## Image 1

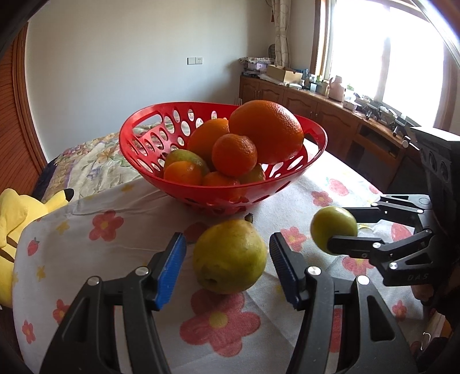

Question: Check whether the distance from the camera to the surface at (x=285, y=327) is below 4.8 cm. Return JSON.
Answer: {"estimate": false}

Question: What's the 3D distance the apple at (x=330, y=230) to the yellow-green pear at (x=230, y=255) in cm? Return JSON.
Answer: {"estimate_cm": 9.7}

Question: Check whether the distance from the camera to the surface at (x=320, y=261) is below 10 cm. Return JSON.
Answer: {"estimate": false}

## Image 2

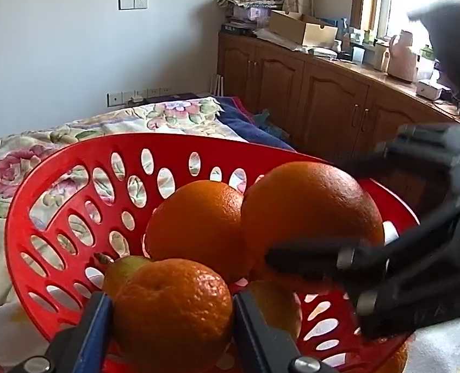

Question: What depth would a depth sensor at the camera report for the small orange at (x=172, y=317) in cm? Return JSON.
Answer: {"estimate_cm": 9.4}

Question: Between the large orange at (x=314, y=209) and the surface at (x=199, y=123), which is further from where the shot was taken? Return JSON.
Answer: {"estimate": "surface at (x=199, y=123)"}

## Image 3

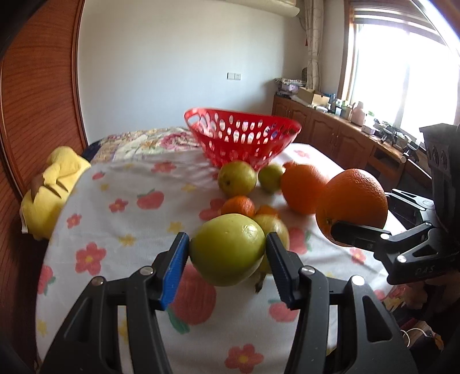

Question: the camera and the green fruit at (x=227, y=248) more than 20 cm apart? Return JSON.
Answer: {"estimate": false}

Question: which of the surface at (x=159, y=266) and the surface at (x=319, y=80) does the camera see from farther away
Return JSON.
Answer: {"estimate": "surface at (x=319, y=80)"}

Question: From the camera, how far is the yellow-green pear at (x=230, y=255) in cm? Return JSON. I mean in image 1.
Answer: {"estimate_cm": 11.7}

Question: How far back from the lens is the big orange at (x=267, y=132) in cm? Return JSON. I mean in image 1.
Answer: {"estimate_cm": 17.7}

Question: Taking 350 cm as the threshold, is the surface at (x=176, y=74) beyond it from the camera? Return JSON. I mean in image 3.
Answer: {"estimate": false}

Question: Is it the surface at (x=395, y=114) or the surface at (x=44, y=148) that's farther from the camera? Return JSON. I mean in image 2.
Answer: {"estimate": "surface at (x=395, y=114)"}

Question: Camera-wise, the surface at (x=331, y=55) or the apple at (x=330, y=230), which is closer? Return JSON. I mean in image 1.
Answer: {"estimate": "apple at (x=330, y=230)"}

